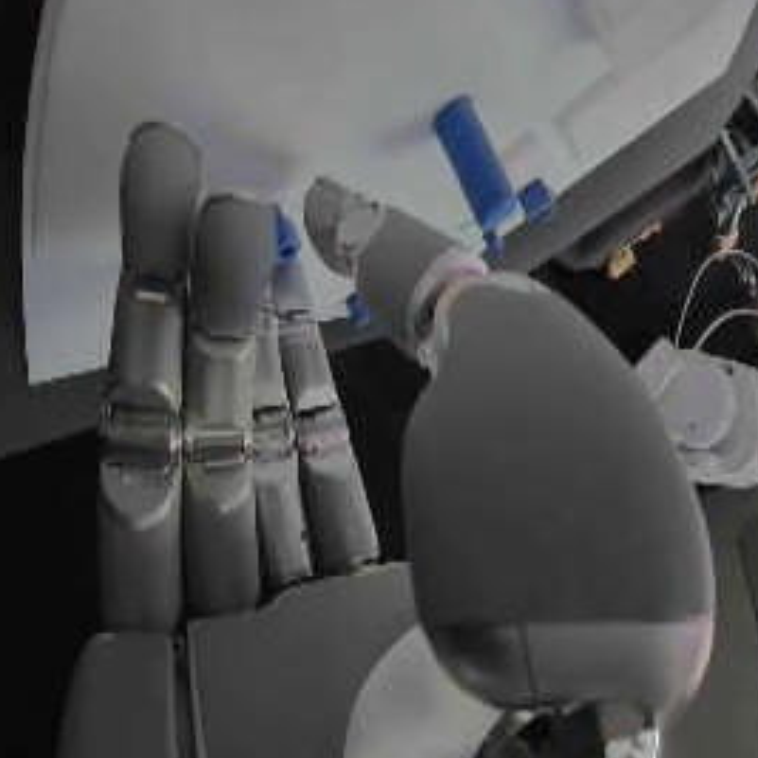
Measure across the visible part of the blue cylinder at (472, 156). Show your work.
Actual size ≈ 4.1 cm
Edges: (448, 102), (501, 221)
Size in the image = sqrt((501 - 448)^2 + (221 - 102)^2) = 130 px
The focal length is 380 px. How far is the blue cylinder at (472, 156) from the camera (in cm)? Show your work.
Depth = focal length * actual size / size in the image = 380 * 4.1 / 130 = 12.0 cm
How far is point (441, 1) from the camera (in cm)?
9.1
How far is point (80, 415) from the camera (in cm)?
24.0
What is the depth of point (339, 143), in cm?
12.9
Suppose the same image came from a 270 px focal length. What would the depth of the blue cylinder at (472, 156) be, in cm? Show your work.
Depth = focal length * actual size / size in the image = 270 * 4.1 / 130 = 8.5 cm
